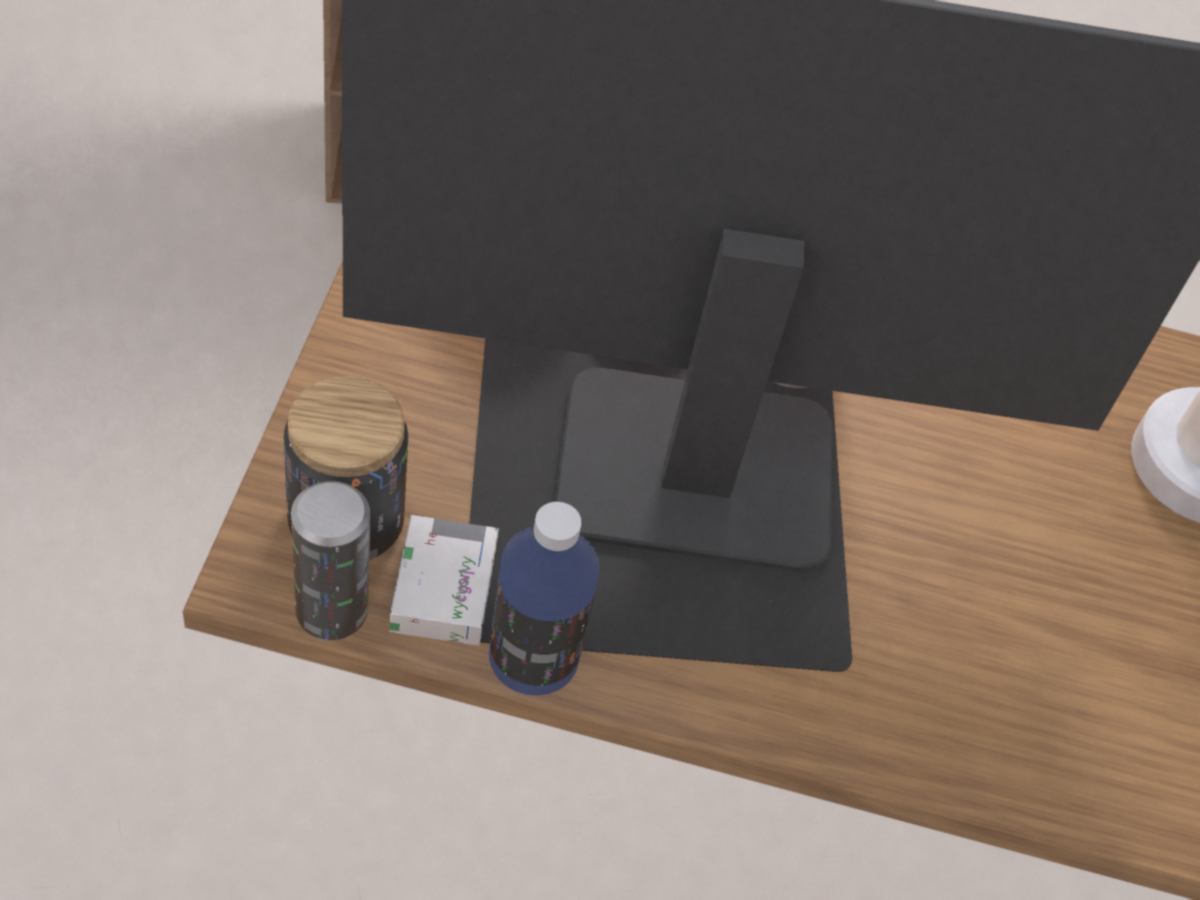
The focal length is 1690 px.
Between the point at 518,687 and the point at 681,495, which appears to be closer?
the point at 518,687

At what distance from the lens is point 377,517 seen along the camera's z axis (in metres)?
1.233

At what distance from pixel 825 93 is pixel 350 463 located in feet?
1.346

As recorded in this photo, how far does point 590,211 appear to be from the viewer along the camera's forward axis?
1140mm

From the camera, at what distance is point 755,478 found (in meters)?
1.357

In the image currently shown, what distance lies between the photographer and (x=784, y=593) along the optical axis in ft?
4.287

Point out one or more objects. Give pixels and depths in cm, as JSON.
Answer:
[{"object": "monitor", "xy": [767, 226], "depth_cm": 113.6}, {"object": "box", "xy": [444, 580], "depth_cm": 124.5}]

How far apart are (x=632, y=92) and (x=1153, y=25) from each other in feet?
7.442

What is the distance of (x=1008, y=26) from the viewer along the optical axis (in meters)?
0.988

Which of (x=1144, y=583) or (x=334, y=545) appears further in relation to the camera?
(x=1144, y=583)

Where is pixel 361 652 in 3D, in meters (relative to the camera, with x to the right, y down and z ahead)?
(-0.174, 0.148, 1.234)

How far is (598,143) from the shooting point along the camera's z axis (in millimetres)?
1091

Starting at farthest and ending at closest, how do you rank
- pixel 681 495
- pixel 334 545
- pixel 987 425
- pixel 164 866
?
pixel 164 866, pixel 987 425, pixel 681 495, pixel 334 545

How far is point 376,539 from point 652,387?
28.0cm

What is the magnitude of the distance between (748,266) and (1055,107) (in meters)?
0.221

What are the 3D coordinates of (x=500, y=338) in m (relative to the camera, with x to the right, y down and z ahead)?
(-0.074, -0.083, 1.254)

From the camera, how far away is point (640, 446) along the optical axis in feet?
4.468

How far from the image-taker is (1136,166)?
3.492 feet
